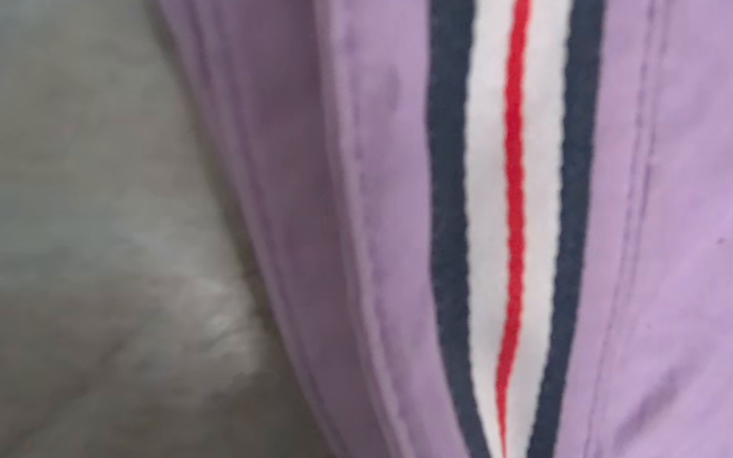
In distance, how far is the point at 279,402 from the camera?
0.273ft

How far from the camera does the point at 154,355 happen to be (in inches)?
2.88

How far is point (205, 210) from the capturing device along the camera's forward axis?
0.07m

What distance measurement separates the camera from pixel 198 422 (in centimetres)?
7.8

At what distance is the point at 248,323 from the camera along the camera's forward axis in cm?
7.7

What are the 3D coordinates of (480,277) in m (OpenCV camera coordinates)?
(0.016, 0.006, 0.084)

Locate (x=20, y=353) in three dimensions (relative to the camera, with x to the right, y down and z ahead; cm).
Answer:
(-3.0, 1.0, 6.7)

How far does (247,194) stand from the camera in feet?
0.23

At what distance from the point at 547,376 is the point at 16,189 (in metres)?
0.07

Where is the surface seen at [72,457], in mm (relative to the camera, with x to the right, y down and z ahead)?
(-28, 21, 72)

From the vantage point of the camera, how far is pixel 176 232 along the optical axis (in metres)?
0.07

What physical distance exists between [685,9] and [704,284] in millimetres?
44

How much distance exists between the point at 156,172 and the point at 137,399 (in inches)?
0.91

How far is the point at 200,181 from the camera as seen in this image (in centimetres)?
6.8

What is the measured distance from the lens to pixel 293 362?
8.2 centimetres
